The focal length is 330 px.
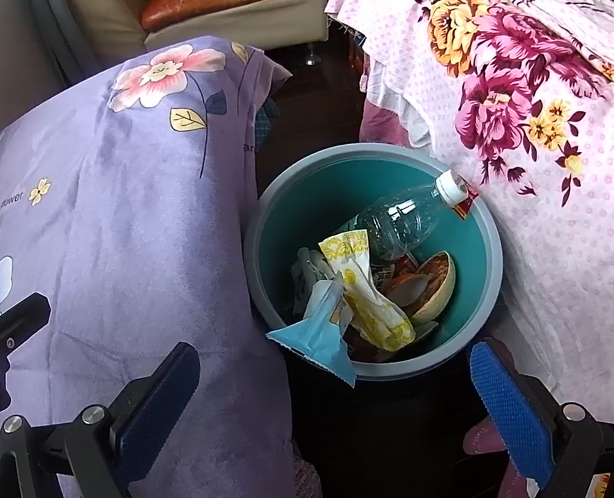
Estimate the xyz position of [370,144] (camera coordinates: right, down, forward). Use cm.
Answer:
(6.7, -11.2, 33.9)

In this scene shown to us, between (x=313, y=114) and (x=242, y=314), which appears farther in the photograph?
(x=313, y=114)

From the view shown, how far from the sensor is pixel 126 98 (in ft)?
1.138

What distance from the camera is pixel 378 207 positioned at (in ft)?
1.105

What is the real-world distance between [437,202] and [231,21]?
992mm

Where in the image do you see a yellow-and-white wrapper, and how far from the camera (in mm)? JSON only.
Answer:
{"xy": [373, 298], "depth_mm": 304}

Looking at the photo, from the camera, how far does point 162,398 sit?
0.083 m

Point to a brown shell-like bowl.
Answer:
[435,287]

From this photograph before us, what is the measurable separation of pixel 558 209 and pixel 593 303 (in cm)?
9.1

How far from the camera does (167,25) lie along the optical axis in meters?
0.847

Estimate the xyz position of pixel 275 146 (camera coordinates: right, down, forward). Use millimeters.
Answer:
(-106, -329, 1030)

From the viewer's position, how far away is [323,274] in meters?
0.314

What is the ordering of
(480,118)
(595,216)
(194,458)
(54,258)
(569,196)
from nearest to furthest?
(194,458), (595,216), (569,196), (54,258), (480,118)

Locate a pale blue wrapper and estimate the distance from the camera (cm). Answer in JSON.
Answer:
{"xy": [319, 335], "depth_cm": 21.3}

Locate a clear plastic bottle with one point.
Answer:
(400, 222)

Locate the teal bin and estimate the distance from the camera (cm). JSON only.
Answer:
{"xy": [494, 249], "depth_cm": 26.9}

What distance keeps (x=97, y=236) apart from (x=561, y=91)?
1.439ft

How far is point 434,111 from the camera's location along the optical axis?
0.408 metres

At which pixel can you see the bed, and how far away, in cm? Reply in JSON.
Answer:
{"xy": [611, 163], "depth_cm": 17.3}

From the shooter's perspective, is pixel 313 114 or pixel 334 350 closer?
pixel 334 350

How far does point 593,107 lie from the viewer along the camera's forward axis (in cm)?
18.7

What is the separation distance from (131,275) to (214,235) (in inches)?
2.90

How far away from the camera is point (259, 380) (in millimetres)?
209
